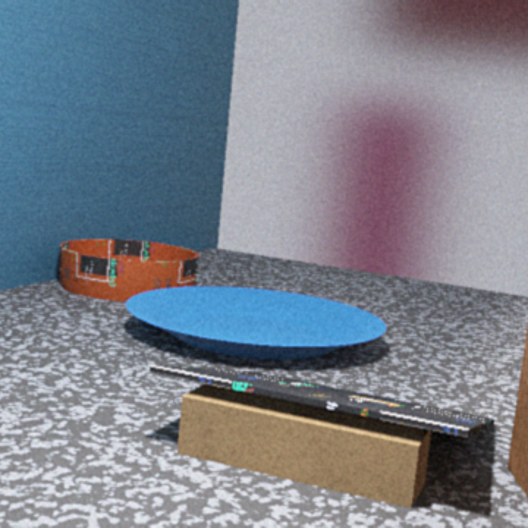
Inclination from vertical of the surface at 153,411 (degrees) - 90°
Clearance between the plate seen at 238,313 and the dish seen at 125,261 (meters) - 0.035 meters
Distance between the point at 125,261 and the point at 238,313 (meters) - 0.121 meters
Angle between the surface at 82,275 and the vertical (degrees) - 4°
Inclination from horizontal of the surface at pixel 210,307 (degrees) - 22°
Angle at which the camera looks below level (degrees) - 9°
